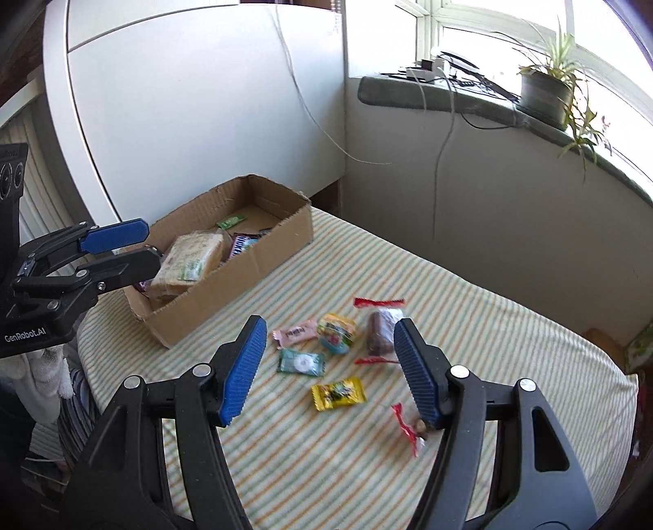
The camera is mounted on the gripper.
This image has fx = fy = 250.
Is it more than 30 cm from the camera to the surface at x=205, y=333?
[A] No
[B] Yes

[A]

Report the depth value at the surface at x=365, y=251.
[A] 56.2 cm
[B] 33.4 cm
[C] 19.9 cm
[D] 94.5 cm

[B]

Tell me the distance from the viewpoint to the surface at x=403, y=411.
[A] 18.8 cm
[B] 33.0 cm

[A]

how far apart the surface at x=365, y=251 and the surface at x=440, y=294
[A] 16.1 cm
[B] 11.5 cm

[B]

